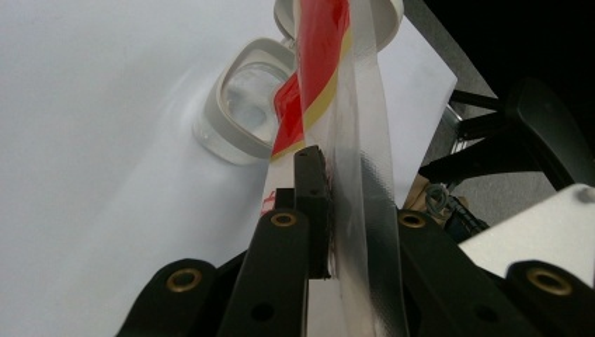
Input: Need depth of the surface at (235, 218) from the camera. In centimetres, please. Just the number.
Output: 29.8
Input: Out of the surface at (246, 191) and the surface at (42, 162), which is closer in?
Output: surface at (42, 162)
Input: I need to know which is nearer the camera, the surface at (134, 41) or the surface at (258, 55).
Output: surface at (258, 55)
Input: Guess how far the surface at (79, 195) is from the lens. In centimetres, please. Just the number.
Output: 24.2
